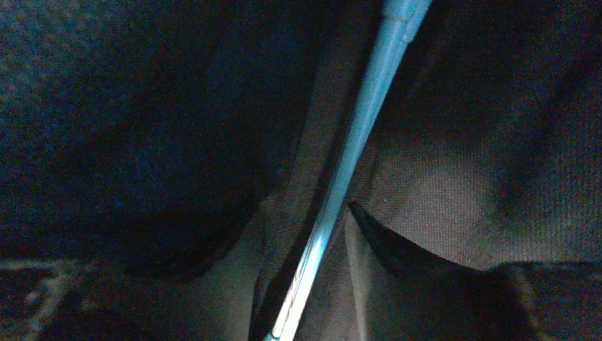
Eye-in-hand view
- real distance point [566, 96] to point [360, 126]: 3 inches.
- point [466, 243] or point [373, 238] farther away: Point [466, 243].
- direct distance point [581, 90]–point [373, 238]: 4 inches.
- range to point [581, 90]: 4 inches.
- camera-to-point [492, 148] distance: 5 inches.
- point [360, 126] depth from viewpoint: 5 inches.
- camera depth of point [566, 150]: 5 inches.
